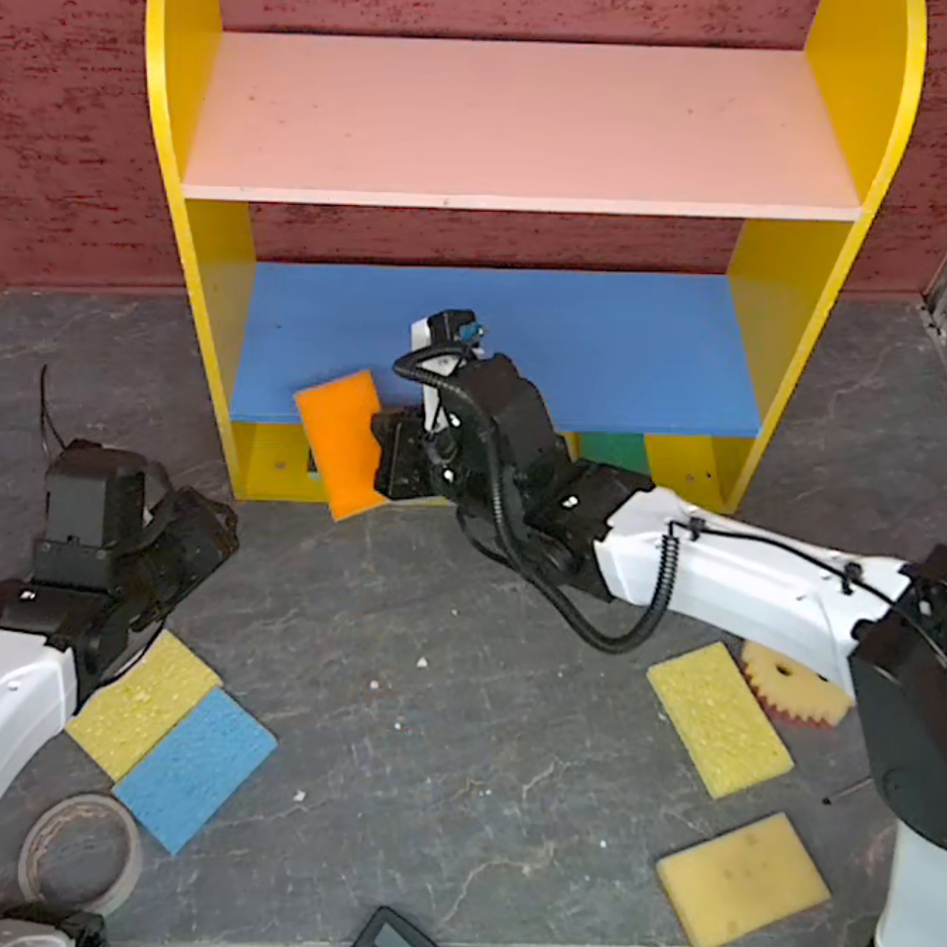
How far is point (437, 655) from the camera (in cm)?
94.5
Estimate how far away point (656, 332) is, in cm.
100.6
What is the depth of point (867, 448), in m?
1.107
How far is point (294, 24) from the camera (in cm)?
98.7
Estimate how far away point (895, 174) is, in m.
0.709
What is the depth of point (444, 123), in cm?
79.7
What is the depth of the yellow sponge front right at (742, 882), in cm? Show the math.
Real size ≈ 11.7 cm
Edges: (675, 908), (809, 855)
Size in the image = √((809 − 675)² + (908 − 855)²) = 144 px
Focal length ≈ 1020 px
Distance = focal length × real size / size in the image = 1020 × 11.7 / 144 = 82.9 cm
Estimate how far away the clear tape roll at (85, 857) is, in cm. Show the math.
Real size ≈ 10.4 cm
Edges: (41, 813), (129, 901)
Size in the image = √((129 − 41)² + (901 − 813)²) = 124 px
Distance = focal length × real size / size in the image = 1020 × 10.4 / 124 = 85.5 cm
